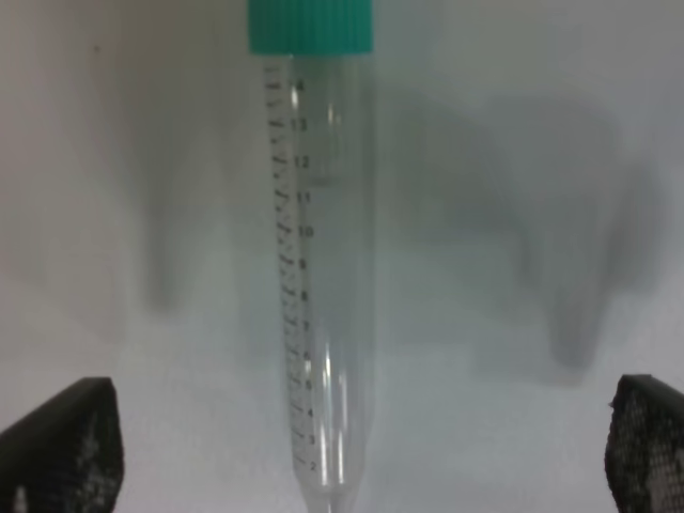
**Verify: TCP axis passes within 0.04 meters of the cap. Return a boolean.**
false

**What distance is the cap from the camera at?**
0.109 meters, roughly.

